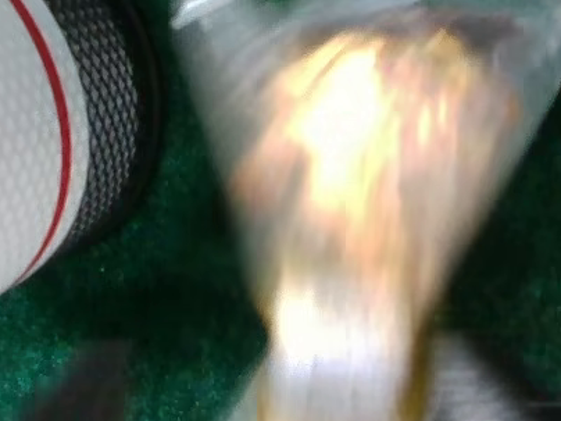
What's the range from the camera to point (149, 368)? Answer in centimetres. The depth is 20.1 cm.
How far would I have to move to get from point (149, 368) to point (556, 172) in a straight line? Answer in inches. roughly 4.0 in
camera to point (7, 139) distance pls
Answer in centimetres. Approximately 13.1 cm.
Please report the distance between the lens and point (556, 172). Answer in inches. Depth: 6.3 in.
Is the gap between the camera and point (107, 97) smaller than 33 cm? Yes.
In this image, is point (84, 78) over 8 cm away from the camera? Yes.
